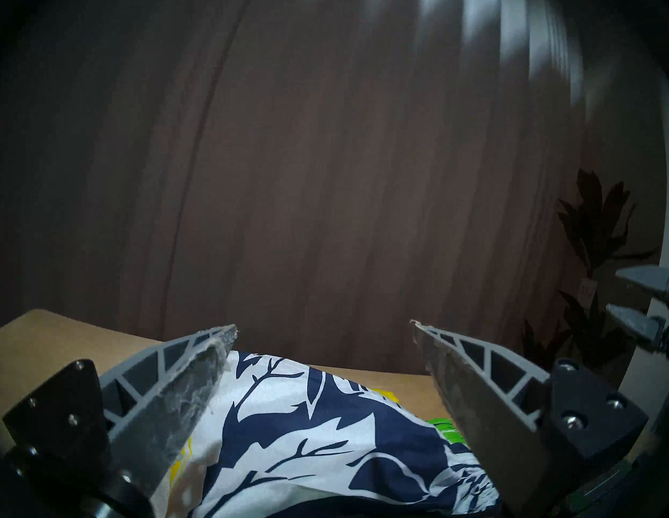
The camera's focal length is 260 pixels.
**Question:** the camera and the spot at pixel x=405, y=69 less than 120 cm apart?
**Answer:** Yes

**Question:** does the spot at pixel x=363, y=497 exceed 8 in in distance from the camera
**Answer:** No

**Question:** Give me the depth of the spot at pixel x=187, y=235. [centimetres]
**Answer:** 79.8

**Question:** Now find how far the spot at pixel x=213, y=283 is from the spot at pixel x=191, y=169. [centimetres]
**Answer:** 37.1

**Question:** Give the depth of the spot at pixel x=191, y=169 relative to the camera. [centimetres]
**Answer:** 77.0

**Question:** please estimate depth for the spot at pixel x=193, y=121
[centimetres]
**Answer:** 74.7

